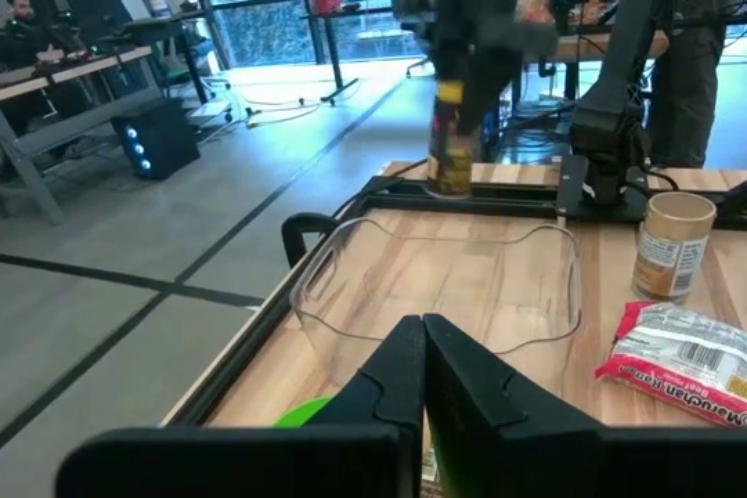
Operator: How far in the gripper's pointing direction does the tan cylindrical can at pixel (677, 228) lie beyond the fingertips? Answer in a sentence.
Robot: Along where the gripper points, the separation between its tips and the tan cylindrical can at pixel (677, 228) is 32.2 cm.
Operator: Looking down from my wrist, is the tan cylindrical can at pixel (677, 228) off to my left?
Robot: nope
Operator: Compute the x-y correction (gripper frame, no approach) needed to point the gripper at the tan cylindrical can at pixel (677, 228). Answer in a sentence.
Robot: To center the tan cylindrical can at pixel (677, 228) on the tool axis, the gripper moves 27.4 cm right and 7.1 cm down.
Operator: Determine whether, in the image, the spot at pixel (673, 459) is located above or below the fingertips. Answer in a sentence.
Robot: In the image, the spot at pixel (673, 459) is below the fingertips.
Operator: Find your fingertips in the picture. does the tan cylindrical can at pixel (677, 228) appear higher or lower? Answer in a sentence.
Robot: In the picture, the tan cylindrical can at pixel (677, 228) appears higher than the fingertips.
